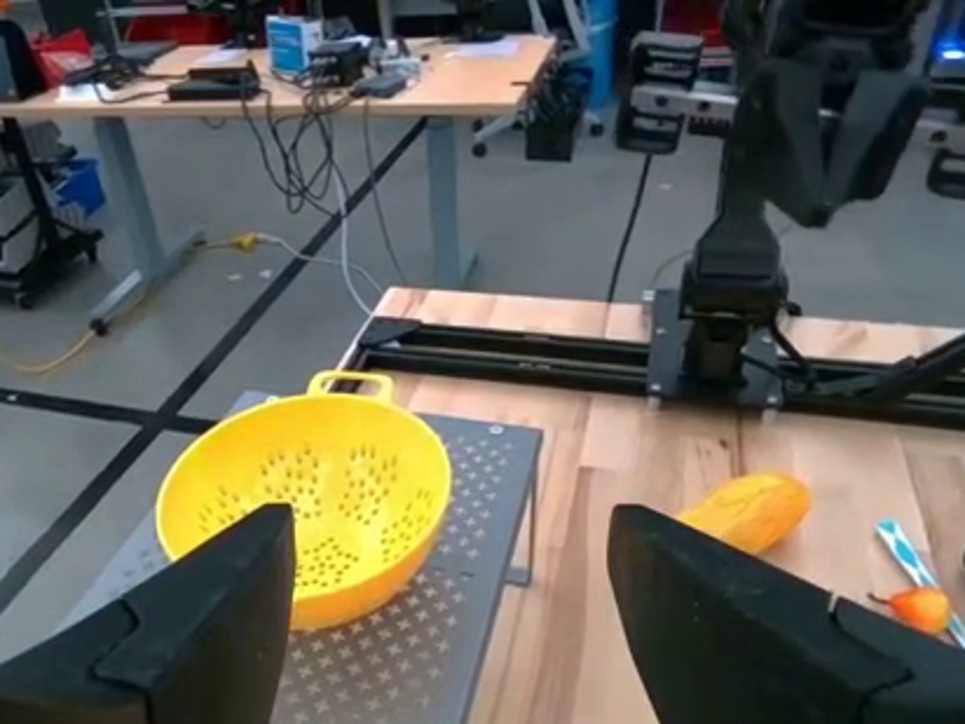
In which lateral direction, left or right, does the yellow colander sit relative to the gripper? -> left
would 520 millimeters of forward travel leave the gripper short of the yellow colander
Return a boolean. -> false
